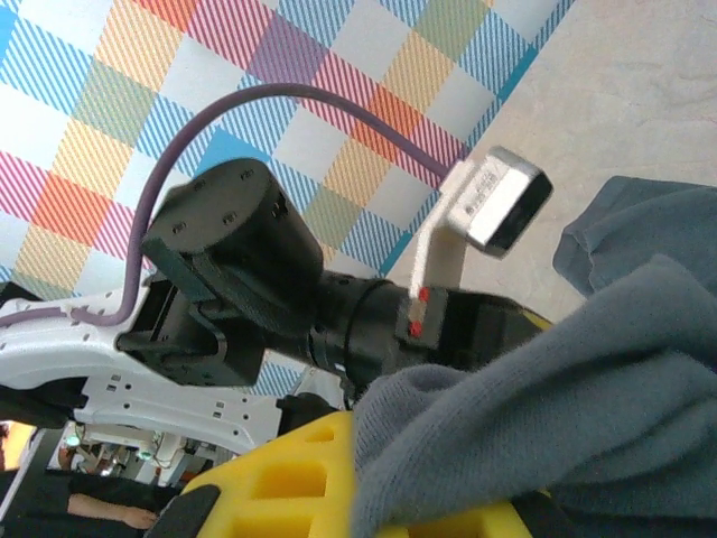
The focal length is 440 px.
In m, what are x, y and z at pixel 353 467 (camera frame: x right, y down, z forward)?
(0.000, 0.031, 0.068)

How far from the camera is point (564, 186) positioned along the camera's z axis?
469 millimetres

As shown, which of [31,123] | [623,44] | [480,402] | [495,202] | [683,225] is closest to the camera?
[480,402]

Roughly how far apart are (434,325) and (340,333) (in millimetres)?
59

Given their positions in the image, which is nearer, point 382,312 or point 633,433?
point 633,433

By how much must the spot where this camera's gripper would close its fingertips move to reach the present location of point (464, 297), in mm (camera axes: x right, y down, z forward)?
(44, -24, 89)

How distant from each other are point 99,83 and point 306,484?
67.7 cm

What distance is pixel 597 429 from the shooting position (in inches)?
2.81

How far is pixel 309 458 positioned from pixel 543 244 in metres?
0.442

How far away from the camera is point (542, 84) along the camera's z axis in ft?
1.902

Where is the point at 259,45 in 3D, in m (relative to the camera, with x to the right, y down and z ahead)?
(-0.129, -0.309, 0.599)

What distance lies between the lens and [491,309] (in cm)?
18.8

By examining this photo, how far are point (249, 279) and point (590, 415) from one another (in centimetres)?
14.7

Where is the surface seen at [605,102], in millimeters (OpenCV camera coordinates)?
(270, -180, 467)

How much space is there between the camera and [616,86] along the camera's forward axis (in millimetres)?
462

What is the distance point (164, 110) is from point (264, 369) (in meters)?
0.474

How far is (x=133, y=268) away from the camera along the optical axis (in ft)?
0.755

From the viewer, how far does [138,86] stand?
0.597 metres

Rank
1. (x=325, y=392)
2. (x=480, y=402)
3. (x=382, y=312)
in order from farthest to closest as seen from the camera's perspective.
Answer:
(x=325, y=392)
(x=382, y=312)
(x=480, y=402)

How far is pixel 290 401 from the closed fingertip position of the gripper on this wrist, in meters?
0.420

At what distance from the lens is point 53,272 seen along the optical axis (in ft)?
2.248

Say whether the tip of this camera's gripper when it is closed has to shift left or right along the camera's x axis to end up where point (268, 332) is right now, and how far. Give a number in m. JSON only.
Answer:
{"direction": "left", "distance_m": 0.049}

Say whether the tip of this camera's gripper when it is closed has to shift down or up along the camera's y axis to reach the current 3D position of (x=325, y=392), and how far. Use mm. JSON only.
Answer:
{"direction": "down", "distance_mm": 171}

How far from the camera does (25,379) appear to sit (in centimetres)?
34.7

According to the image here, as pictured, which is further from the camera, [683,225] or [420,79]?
[420,79]

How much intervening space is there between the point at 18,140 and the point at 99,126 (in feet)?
0.352

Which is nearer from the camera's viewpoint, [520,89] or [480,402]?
[480,402]
